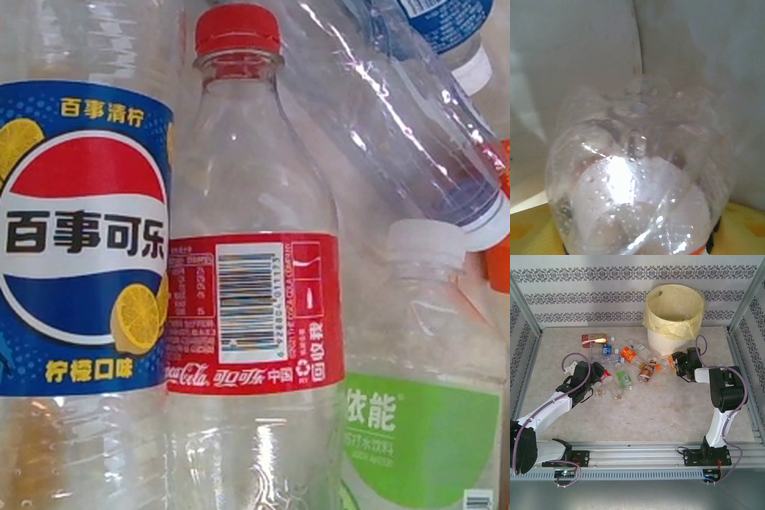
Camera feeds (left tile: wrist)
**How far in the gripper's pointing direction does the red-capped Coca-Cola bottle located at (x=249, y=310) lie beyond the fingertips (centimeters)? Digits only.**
7.3

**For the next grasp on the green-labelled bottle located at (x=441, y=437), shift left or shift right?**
right

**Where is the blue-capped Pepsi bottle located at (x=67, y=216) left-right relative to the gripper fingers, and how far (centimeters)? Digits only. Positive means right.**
-4.8

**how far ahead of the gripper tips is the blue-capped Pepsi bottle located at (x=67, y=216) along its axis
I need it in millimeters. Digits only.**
62

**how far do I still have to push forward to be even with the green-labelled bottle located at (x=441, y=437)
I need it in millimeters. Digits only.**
85

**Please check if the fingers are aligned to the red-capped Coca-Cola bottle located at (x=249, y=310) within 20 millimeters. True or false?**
False

